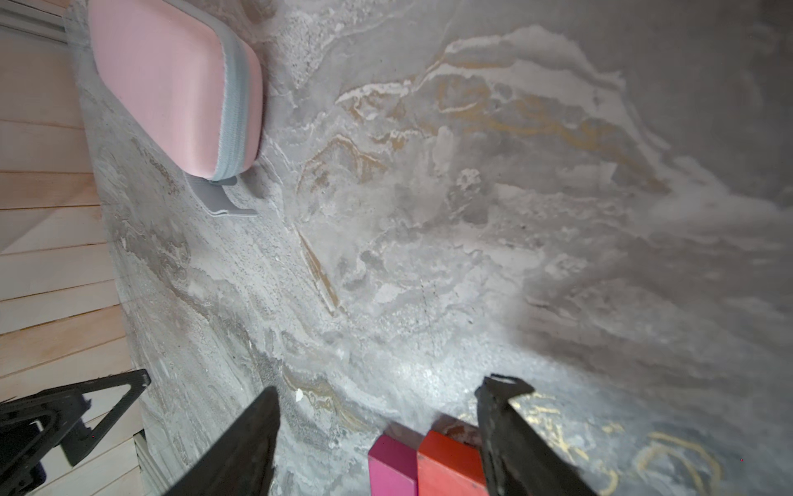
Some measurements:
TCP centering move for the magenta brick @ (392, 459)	Right: 0.6 centimetres, down: 7.4 centimetres
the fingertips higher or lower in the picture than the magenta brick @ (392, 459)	Higher
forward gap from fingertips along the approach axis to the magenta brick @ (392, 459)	2.3 centimetres
